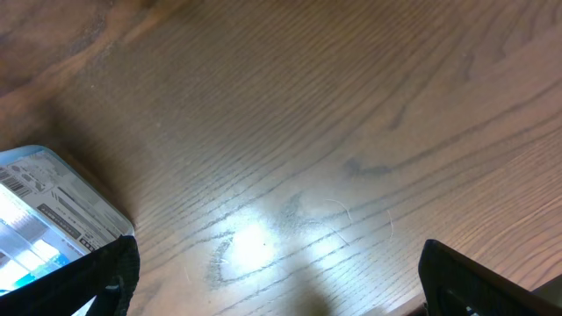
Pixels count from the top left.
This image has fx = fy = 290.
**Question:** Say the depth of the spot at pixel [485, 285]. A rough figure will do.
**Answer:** 7 cm

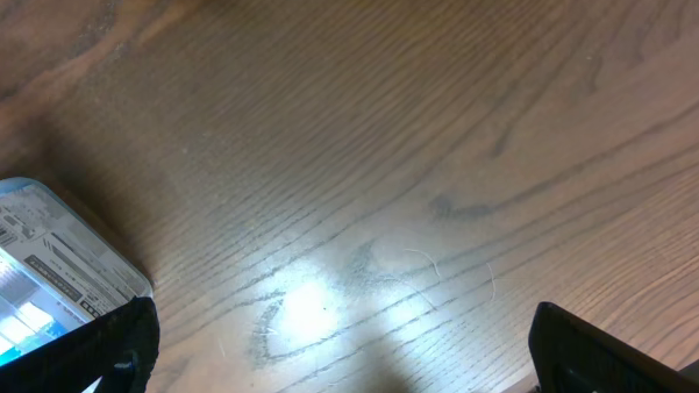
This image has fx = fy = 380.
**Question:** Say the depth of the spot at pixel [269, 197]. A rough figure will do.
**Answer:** 24 cm

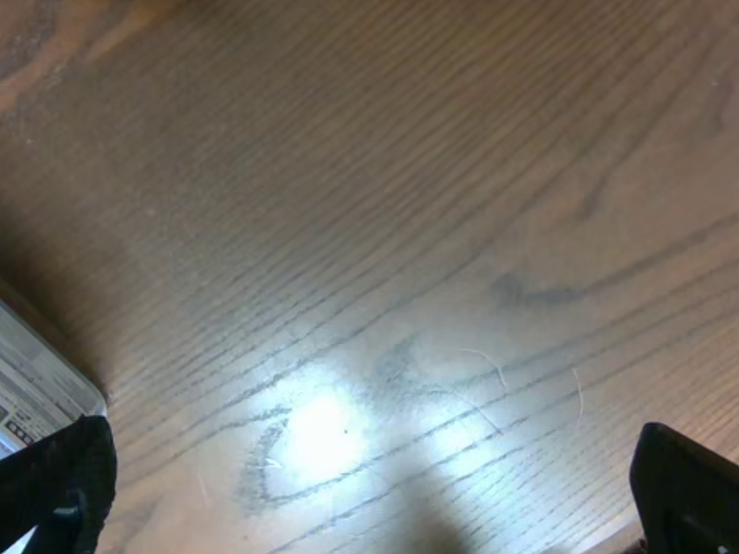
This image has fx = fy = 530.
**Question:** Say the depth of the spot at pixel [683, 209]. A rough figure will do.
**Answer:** 25 cm

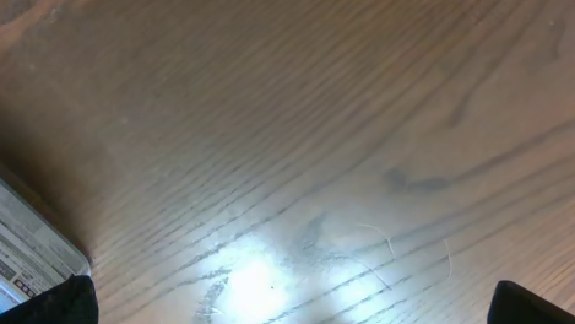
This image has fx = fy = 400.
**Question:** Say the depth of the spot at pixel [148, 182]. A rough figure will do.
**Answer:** 24 cm

